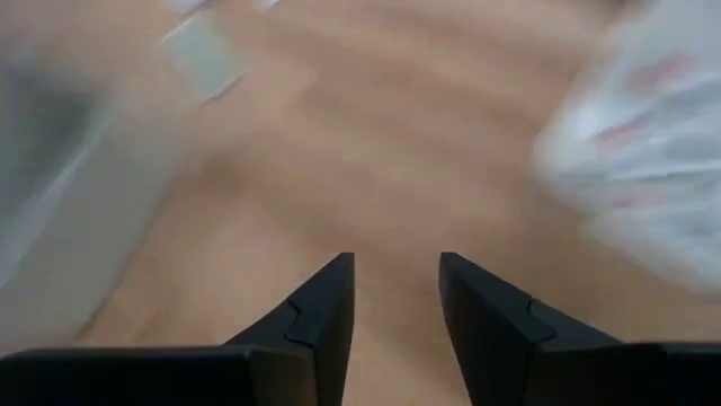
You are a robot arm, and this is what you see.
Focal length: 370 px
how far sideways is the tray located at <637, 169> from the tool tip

6.2 in right

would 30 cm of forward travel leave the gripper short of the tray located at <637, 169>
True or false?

false

